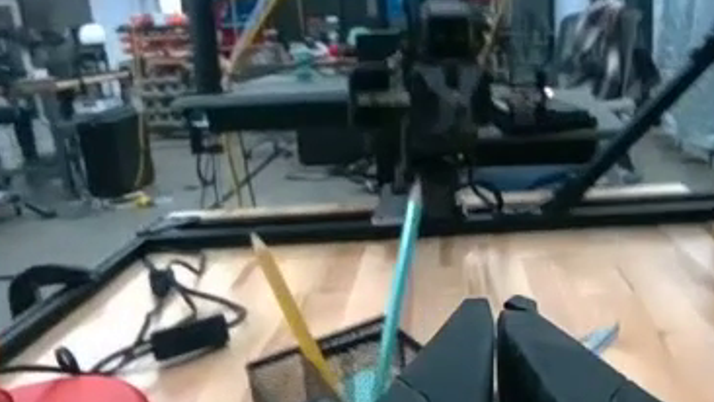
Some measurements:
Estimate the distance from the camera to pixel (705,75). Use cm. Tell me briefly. 70.9 centimeters, roughly.
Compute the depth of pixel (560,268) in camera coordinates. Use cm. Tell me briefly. 62.9 centimeters from the camera.
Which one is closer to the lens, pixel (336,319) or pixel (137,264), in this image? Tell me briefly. Pixel (336,319), it seems.
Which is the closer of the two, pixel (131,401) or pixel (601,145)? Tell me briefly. Closer: pixel (131,401)
